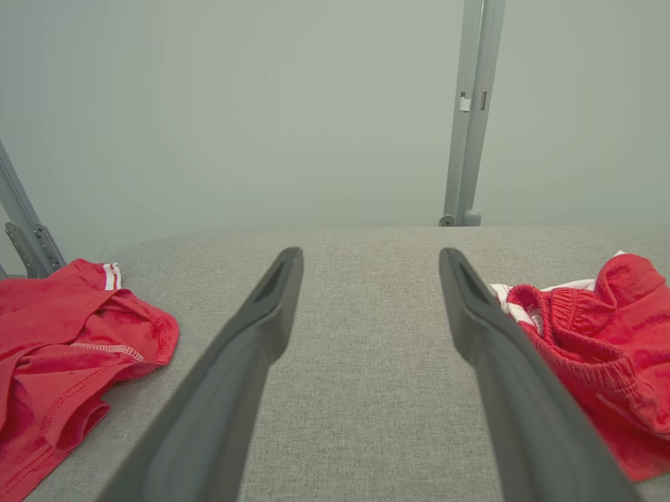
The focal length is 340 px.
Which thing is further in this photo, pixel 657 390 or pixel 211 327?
pixel 211 327

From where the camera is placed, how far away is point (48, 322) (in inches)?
11.78

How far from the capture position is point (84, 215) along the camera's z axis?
83.3 cm

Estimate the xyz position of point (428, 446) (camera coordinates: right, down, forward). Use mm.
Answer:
(60, 125, 215)

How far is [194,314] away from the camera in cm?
33.7

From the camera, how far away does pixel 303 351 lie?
286 millimetres

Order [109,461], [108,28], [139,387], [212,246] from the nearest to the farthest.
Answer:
[109,461]
[139,387]
[212,246]
[108,28]

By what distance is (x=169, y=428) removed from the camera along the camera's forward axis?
5.7 centimetres

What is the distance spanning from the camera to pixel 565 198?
2.404 feet

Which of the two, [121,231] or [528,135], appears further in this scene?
[121,231]

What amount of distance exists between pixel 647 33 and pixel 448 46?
0.373 m

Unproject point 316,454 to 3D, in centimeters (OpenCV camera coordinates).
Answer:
(-1.1, 12.8, 21.9)

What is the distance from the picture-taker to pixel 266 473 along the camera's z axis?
0.213 meters

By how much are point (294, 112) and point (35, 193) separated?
0.641m

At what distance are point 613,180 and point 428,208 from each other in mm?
415

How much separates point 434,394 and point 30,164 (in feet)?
3.148

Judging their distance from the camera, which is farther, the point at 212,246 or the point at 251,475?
the point at 212,246

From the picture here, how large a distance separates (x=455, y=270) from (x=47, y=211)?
3.399ft

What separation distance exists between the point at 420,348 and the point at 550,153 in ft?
2.078

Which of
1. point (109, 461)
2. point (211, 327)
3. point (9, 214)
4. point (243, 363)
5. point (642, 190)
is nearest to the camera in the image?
point (243, 363)

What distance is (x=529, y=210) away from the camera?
29.85 inches

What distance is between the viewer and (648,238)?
0.410 metres

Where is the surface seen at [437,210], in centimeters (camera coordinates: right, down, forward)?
(23.6, -9.4, 76.4)
